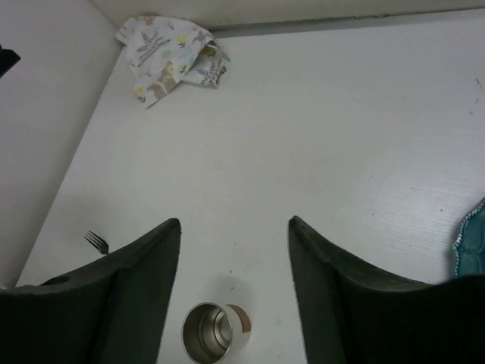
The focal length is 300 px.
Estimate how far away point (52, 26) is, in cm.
70.1
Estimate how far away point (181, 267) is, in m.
0.54
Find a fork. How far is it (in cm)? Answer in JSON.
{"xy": [93, 238], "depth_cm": 64.3}
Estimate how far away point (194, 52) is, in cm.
67.4
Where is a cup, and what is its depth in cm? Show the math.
Position in the image: (216, 331)
Opposite edges: (182, 333), (249, 333)
Size in pixels = 249 - 182 = 67 px
Real size ≈ 9.8 cm
Distance from the camera = focal length * real size / size in pixels = 300 * 9.8 / 67 = 43.9 cm
